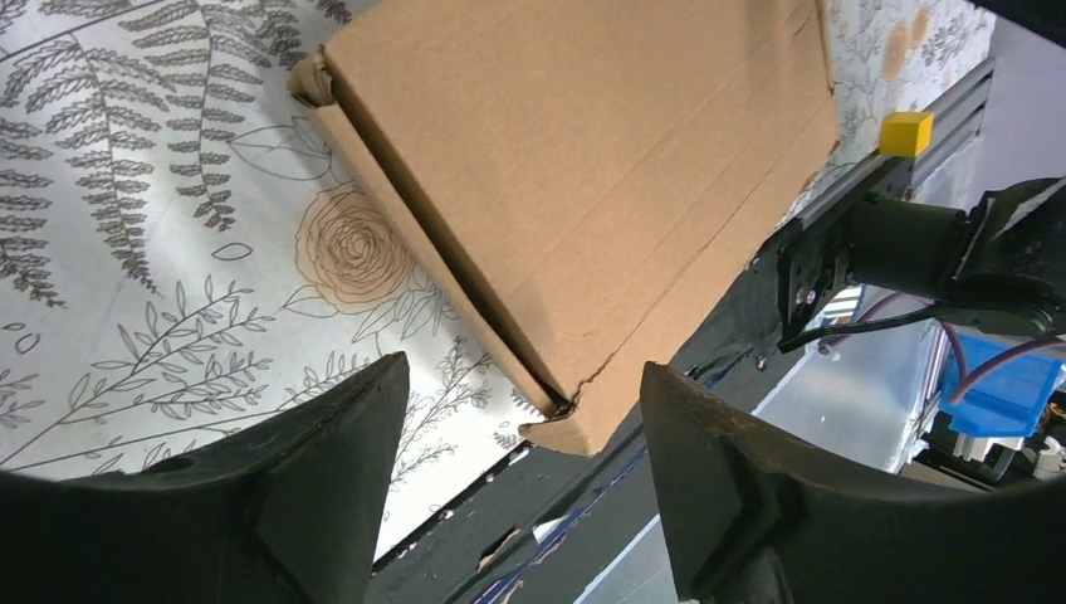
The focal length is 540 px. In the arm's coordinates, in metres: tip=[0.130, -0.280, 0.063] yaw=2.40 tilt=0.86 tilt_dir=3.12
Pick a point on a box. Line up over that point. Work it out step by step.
Box: pixel (582, 141)
Where the gripper would land: (426, 320)
Offset right in the image ≈ 0.037 m
Offset up in the image ≈ 0.060 m
Image right, in the arm's axes = (cos(yaw), sin(yaw)) = (cos(2.40), sin(2.40)) = (-0.737, 0.675)
Image up, in the arm's axes = (-sin(yaw), cos(yaw)) = (-0.675, -0.737)
Move = offset right × image right + offset up × image up = 0.037 × (-0.737, 0.675) + 0.060 × (-0.675, -0.737) = (-0.068, -0.019) m
Target = tip + move = (0.130, -0.280) + (-0.068, -0.019) = (0.062, -0.299) m
Distance to move = √((-0.068)² + (-0.019)²) = 0.071 m
Lined up already (within 0.02 m)? 0.071 ≥ 0.02, so no
